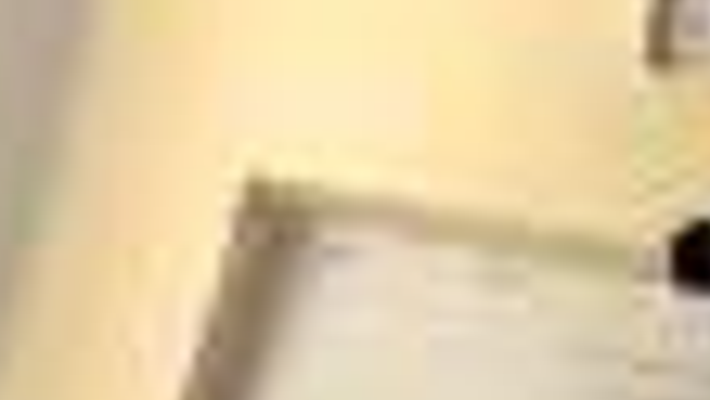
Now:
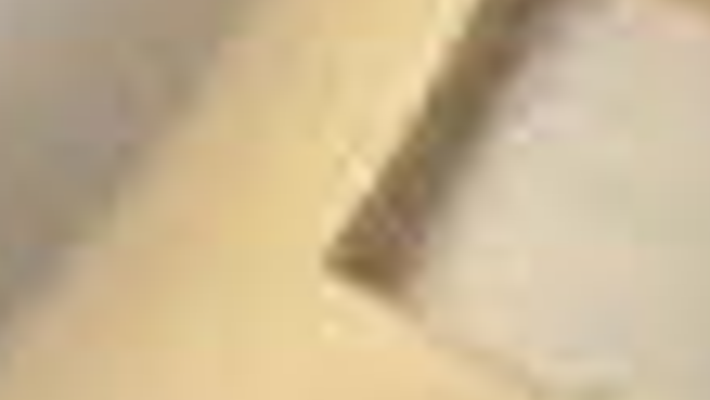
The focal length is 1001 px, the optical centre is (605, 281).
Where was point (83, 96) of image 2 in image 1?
out of view
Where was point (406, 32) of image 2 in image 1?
[157, 319]
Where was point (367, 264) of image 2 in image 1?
out of view
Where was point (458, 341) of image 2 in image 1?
out of view
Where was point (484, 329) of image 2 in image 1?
out of view
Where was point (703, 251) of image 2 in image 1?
out of view
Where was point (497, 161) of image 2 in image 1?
out of view
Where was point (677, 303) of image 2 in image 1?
out of view
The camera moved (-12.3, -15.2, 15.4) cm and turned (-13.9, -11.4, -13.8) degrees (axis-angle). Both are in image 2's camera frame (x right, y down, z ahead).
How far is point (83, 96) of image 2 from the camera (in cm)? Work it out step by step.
In image 1: out of view, so can't triangulate
Depth: about 339.0 cm
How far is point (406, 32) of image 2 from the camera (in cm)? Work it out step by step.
In image 1: (157, 319)
Lens distortion: too large to triangulate
Depth: about 391.0 cm
